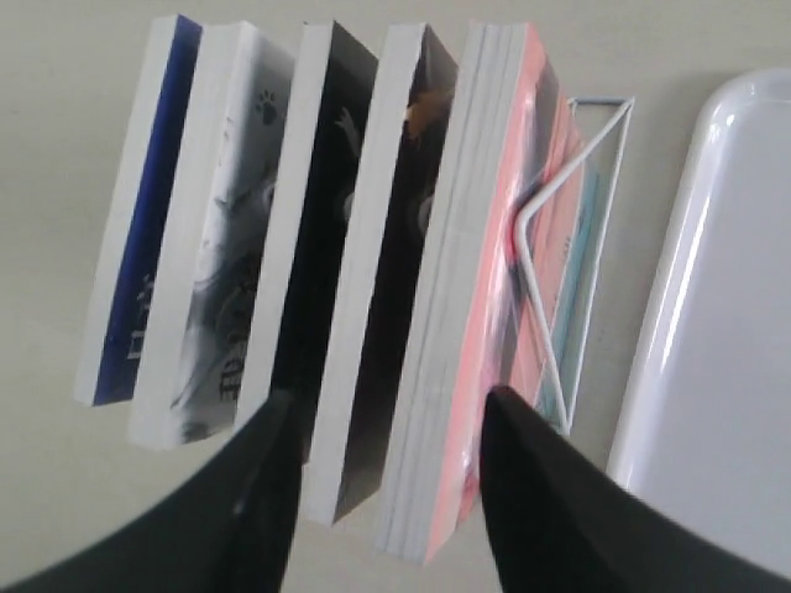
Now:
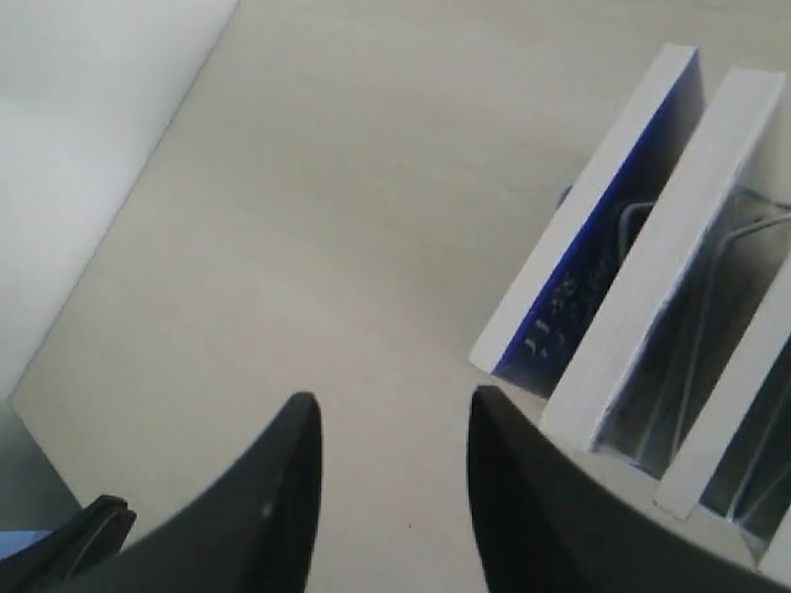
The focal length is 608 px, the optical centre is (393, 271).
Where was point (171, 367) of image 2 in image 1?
out of view
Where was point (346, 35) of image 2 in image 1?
[29, 57]
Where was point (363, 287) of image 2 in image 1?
hidden
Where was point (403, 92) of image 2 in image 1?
[100, 98]
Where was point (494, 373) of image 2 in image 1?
[102, 403]
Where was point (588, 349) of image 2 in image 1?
[154, 352]
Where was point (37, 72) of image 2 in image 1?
out of view
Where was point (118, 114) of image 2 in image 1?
out of view
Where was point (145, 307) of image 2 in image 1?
out of view
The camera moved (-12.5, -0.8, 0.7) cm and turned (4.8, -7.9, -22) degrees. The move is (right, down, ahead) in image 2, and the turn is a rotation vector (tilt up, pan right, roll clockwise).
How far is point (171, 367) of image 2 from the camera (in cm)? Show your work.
Same point in image 1: out of view, so can't triangulate
Depth ~ 60.4 cm
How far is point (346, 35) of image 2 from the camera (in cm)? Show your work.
Same point in image 1: (29, 57)
Lens distortion: small
Corrected for the turn = (29, 57) rotated by (-4.8, 7.9, 22) degrees = (228, 28)
Parallax in x = 228 - 346 = -118 px
Pixels from centre = 228 - 393 = -165 px
Depth = (focal length * move right - pixels from centre * move ahead) / parallax = (608 * (-12.5) - (-165) * 0.7) / (-118) = (-7600 - (-115.5)) / (-118) = -7484.5 / (-118) = 63.4 cm
